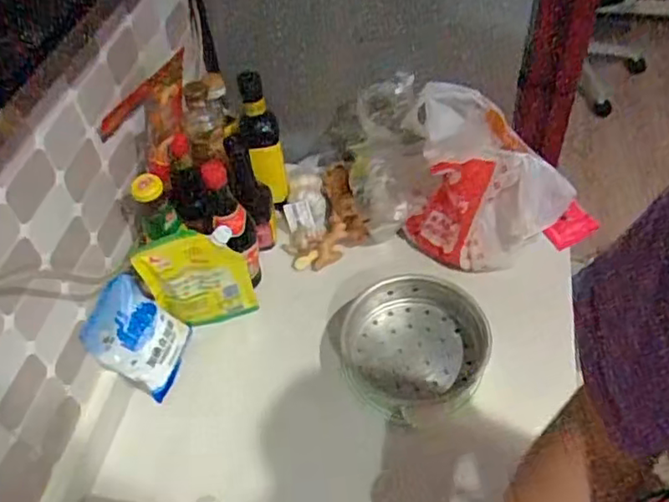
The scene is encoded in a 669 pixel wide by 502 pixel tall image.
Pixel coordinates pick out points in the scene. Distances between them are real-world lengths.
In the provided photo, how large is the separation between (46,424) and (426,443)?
0.43 m

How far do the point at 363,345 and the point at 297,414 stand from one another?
0.416ft

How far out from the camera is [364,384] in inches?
31.01

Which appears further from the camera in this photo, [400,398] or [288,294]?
[288,294]

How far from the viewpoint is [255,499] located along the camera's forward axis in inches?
30.60

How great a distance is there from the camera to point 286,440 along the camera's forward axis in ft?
2.67

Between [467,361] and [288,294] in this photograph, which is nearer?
[467,361]

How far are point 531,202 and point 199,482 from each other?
1.858 ft

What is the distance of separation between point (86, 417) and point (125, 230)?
232 millimetres

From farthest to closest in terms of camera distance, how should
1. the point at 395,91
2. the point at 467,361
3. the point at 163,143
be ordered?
the point at 395,91, the point at 467,361, the point at 163,143

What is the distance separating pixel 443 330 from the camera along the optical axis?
0.85 metres

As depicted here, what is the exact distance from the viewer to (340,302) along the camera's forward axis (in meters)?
0.93

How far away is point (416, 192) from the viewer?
93.1 centimetres

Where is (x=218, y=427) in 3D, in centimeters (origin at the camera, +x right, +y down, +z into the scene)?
(-15.1, 23.0, 81.3)

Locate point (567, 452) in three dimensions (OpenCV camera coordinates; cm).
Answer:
(17.8, 15.4, 47.7)

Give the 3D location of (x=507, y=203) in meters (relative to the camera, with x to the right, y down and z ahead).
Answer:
(0.235, -0.064, 0.846)

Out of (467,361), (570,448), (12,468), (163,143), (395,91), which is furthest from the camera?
(395,91)

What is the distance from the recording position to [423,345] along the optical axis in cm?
83.8

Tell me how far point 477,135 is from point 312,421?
1.456 feet

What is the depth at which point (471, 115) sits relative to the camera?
84.7cm

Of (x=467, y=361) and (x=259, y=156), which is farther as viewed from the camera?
(x=259, y=156)

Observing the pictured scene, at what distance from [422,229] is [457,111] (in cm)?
17.3

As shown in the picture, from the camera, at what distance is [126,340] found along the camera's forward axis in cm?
78.2
